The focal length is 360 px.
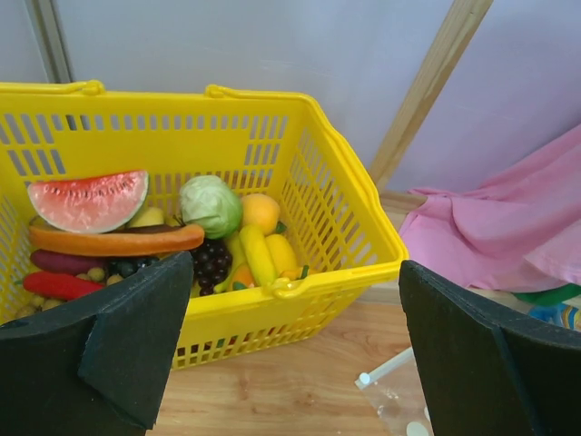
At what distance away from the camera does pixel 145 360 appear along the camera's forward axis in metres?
0.107

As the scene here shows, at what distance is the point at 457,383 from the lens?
0.310 ft

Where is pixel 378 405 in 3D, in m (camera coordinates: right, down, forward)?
(0.116, 0.261, 0.498)

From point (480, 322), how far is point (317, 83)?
0.594m

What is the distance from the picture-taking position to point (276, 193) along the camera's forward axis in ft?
2.077

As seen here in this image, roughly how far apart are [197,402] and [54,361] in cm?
44.1

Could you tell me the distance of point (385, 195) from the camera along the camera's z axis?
0.739 meters

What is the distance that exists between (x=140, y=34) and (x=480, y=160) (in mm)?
680

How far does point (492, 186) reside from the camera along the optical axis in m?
0.774

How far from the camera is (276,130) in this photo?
551 millimetres

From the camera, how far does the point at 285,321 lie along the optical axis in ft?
1.367

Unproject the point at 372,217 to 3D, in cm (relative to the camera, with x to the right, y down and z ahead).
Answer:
(8.6, -0.4, 39.9)

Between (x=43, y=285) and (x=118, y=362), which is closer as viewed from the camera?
(x=118, y=362)

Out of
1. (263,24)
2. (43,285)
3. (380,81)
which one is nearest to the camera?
(43,285)

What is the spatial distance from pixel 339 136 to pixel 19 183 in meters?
0.428

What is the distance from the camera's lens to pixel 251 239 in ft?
1.640

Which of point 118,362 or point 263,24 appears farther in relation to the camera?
point 263,24
